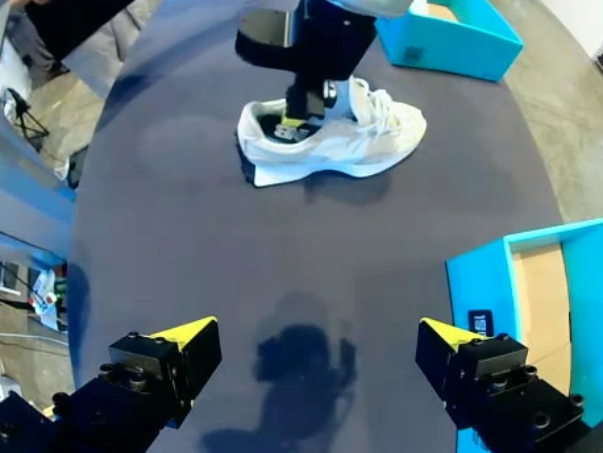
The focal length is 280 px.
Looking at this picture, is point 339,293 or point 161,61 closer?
point 339,293

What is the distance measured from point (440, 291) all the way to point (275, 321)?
0.24 meters

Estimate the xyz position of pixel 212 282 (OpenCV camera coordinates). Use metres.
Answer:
(-0.124, 0.078, 0.368)

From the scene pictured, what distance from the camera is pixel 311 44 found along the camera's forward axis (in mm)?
195

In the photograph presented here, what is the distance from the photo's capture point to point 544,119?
1.45m

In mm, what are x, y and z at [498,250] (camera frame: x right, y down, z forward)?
(215, 28, 248)

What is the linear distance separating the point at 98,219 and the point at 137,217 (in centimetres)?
9.4

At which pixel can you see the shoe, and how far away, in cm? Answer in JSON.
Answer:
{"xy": [366, 137], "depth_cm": 35.0}

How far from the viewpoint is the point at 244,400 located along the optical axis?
12.63 inches

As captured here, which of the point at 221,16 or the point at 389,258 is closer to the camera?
the point at 389,258

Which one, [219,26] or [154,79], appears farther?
[219,26]

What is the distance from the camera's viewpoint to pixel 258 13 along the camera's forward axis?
20.5 centimetres

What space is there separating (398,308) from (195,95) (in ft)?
1.67

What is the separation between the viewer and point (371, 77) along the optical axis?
47.5 cm

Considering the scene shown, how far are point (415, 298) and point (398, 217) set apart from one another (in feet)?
0.40

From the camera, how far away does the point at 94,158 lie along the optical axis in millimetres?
429

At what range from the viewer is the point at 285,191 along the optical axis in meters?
0.41

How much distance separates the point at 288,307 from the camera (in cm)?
35.9
